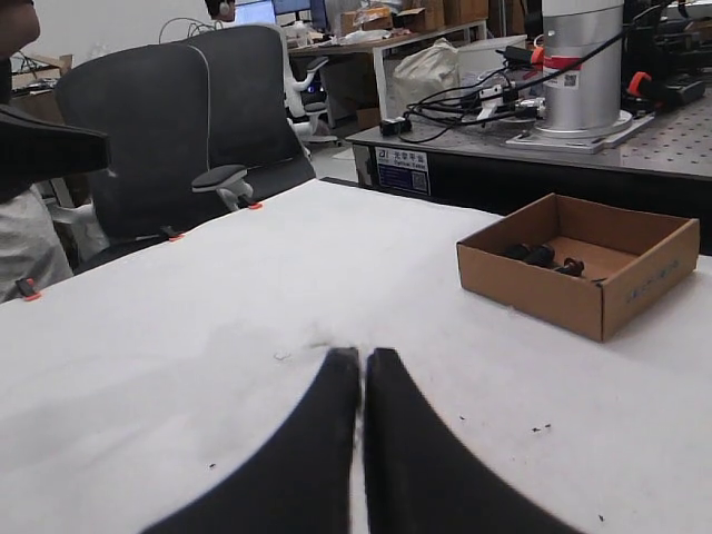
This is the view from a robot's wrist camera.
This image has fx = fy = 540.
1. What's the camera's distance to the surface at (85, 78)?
64.3 in, roughly.
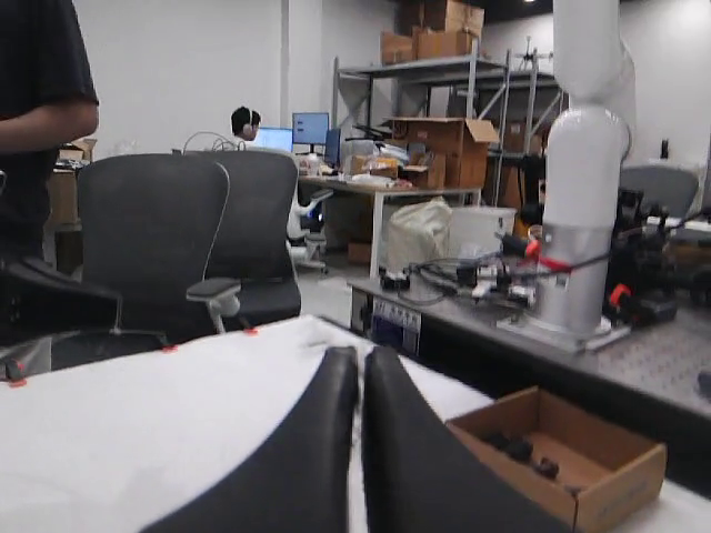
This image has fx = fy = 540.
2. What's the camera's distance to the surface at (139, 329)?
69.0 in, roughly.
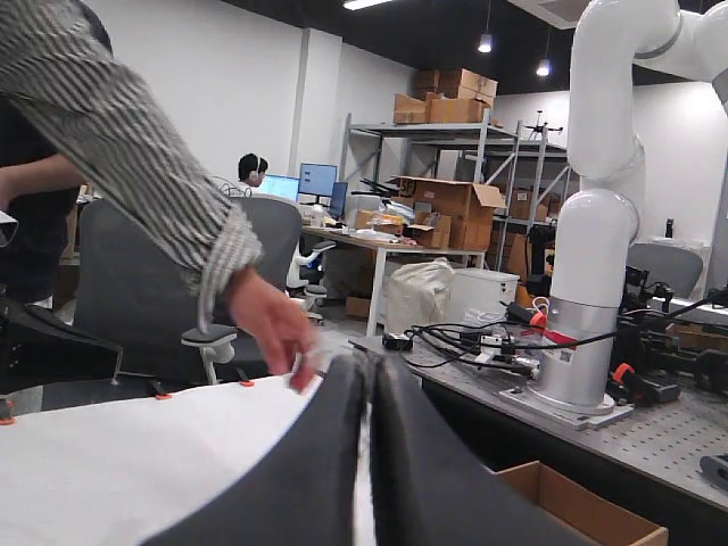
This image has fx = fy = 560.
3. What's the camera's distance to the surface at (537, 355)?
35.5 in, roughly.
